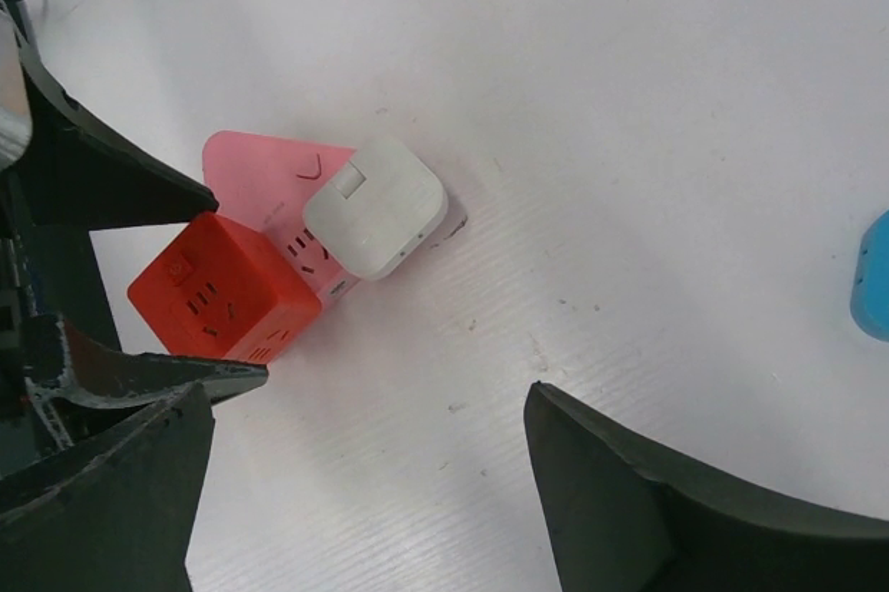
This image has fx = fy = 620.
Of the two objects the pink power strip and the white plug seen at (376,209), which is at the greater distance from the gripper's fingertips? the pink power strip
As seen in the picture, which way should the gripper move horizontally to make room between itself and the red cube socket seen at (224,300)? right
